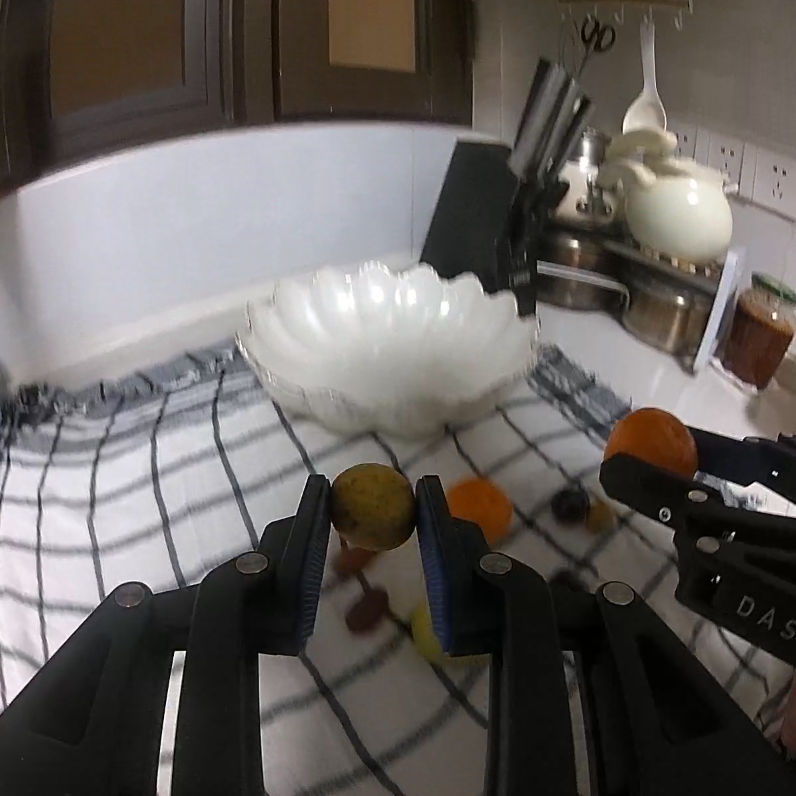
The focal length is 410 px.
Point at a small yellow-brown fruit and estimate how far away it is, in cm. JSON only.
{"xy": [375, 514], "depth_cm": 11.0}
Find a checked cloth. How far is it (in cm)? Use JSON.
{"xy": [157, 475], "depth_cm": 30.1}
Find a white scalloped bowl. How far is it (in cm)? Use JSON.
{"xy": [409, 355], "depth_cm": 44.0}
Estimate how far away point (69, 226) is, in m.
0.323
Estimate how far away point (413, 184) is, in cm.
54.0
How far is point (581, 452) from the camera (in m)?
0.319
